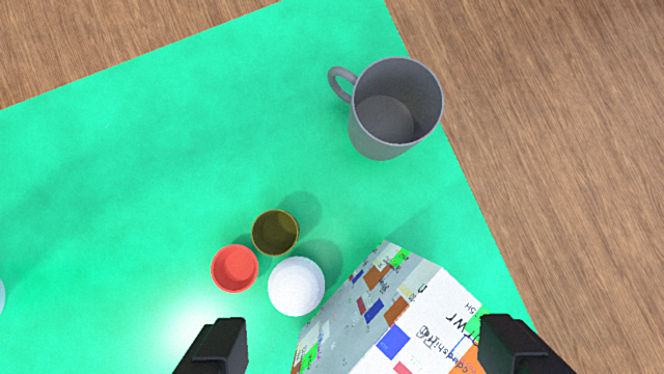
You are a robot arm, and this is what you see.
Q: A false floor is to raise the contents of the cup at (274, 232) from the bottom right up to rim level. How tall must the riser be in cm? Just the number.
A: 4.4
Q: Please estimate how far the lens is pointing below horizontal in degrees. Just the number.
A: 85
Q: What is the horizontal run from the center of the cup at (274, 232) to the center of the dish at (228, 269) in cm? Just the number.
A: 6.8
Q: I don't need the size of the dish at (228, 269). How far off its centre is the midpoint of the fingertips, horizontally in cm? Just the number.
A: 12.7
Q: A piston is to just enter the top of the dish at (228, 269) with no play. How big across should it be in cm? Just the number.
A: 5.2
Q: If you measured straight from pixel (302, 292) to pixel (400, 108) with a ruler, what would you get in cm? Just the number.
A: 26.3
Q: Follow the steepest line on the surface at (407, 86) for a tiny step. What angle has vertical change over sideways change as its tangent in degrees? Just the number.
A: 89
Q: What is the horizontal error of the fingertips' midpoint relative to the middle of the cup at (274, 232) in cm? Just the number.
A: 7.6
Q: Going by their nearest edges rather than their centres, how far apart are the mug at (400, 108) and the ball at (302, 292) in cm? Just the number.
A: 14.7
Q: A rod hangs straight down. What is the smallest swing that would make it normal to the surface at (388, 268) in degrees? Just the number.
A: 90
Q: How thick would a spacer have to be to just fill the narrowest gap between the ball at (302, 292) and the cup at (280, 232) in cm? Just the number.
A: 0.7
